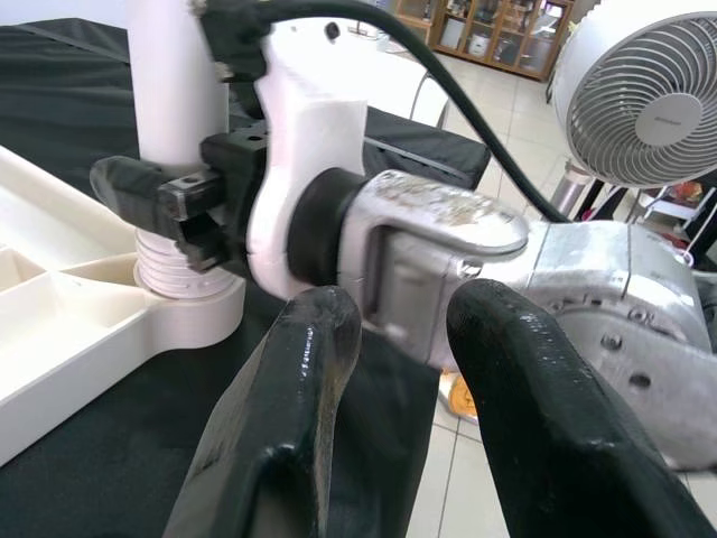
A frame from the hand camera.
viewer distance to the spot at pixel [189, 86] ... 169 millimeters
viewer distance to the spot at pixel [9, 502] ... 171 millimeters
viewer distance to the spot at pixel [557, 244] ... 138 millimeters
